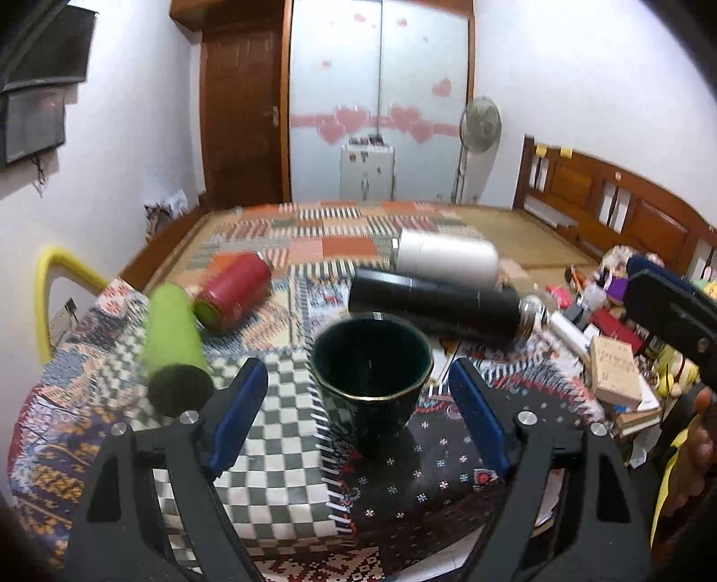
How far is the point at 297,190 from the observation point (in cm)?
211.7

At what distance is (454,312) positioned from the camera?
274 mm

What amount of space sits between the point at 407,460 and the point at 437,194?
2423 millimetres

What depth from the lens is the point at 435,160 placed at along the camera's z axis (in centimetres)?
212.6

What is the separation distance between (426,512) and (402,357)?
126 mm

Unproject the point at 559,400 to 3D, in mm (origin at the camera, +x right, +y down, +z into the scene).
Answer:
(212, 118, 217)

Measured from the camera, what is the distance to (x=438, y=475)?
16.6 cm

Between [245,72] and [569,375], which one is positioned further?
[245,72]

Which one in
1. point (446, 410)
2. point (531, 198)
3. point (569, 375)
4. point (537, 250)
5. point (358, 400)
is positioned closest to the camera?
point (358, 400)

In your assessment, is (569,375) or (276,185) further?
(276,185)

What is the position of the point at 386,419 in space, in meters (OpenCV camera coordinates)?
(0.016, 0.078, 0.151)

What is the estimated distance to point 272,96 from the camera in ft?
6.863

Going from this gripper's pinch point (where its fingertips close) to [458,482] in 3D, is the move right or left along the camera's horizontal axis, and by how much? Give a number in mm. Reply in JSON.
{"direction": "right", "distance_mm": 75}

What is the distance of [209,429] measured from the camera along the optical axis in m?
0.064

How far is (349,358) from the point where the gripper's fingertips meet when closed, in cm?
7.0

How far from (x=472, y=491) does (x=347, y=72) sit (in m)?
2.351

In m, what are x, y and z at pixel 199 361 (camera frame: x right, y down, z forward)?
(-0.135, 0.062, 0.200)

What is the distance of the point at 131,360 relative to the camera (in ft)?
0.886

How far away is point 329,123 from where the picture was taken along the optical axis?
1.863 meters

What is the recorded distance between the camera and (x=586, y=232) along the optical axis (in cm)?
103.8

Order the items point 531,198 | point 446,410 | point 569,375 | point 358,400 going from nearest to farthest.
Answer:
point 358,400 → point 446,410 → point 569,375 → point 531,198

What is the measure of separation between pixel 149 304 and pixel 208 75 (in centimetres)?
291.0

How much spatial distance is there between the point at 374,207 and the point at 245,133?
74.23 inches

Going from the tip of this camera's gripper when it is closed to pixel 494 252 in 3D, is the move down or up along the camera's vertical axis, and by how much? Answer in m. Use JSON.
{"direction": "up", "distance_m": 0.082}

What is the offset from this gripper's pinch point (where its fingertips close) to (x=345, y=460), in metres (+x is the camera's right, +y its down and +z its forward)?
(-0.010, 0.096, 0.051)

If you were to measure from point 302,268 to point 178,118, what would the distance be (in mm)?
2304

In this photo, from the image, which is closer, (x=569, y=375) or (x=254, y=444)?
(x=254, y=444)
